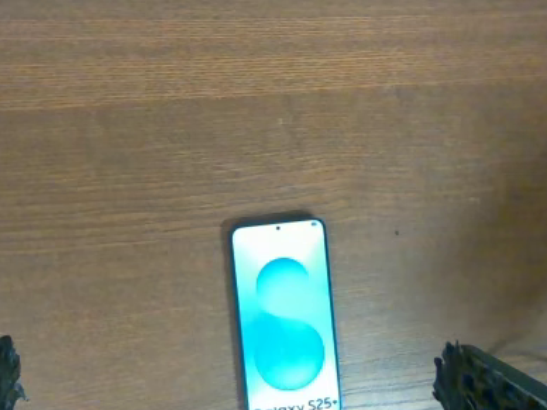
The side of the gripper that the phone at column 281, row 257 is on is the right.
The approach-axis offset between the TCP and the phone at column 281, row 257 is 228 mm.
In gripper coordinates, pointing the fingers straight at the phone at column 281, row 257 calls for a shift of 35 mm right and 119 mm down.
